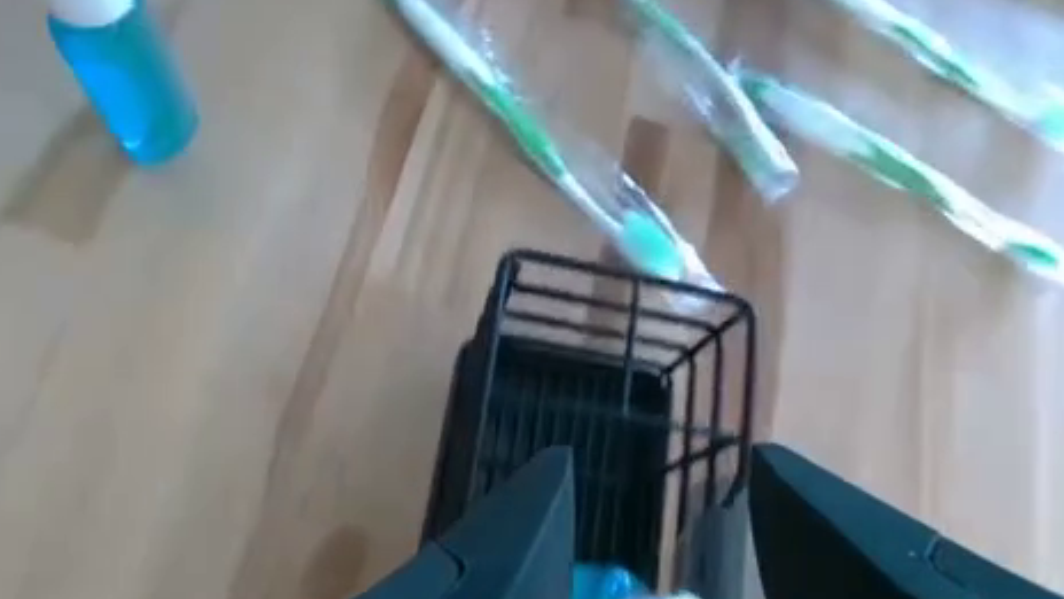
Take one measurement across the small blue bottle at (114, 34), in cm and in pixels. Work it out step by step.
Real span ≈ 2.7 cm
Edges: (64, 58), (150, 19)
Span in pixels = √((150 - 64)² + (58 - 19)²) = 94 px
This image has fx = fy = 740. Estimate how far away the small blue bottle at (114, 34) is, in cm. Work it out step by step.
Distance = focal length × real span / span in pixels = 740 × 2.7 / 94 = 21.3 cm
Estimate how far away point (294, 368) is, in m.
0.271
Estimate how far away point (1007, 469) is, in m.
0.338
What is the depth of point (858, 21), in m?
0.398
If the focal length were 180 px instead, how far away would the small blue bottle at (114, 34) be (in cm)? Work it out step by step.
Distance = focal length × real span / span in pixels = 180 × 2.7 / 94 = 5.2 cm
